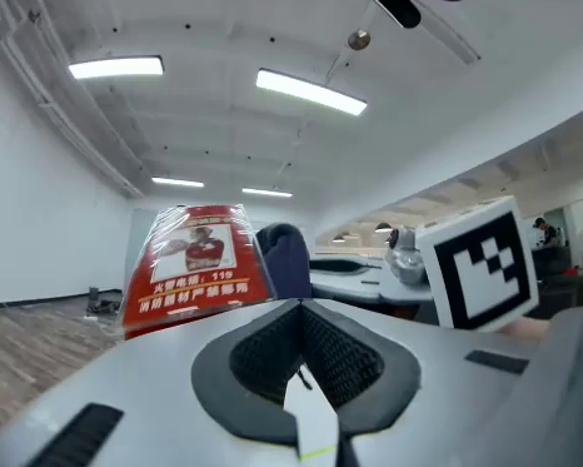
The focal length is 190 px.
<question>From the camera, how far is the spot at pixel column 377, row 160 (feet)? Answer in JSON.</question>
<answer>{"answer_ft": 10.9}</answer>
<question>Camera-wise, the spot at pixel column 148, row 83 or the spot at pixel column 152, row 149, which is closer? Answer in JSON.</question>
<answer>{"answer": "spot at pixel column 148, row 83"}</answer>
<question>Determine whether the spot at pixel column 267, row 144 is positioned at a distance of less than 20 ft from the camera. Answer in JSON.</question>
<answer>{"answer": true}</answer>
